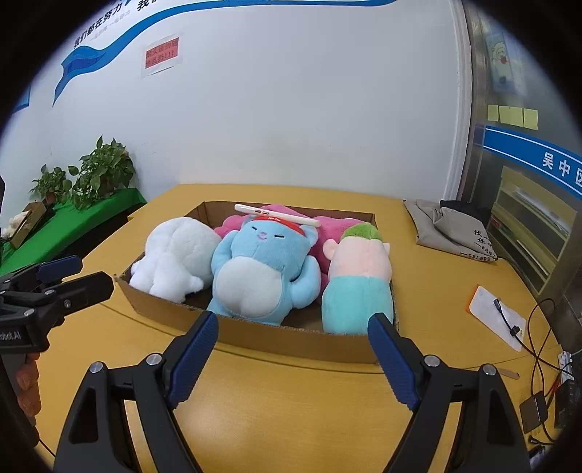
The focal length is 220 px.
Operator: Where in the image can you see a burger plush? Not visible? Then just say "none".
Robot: none
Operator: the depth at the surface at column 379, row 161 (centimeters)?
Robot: ~82.2 cm
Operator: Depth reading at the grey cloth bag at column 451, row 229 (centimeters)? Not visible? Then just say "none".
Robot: ~54.9 cm
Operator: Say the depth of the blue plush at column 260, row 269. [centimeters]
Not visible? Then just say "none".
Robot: ~30.6 cm
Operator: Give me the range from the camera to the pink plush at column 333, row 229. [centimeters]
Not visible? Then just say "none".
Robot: ~39.4 cm
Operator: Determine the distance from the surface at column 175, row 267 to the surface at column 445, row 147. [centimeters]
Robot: ~103.5 cm
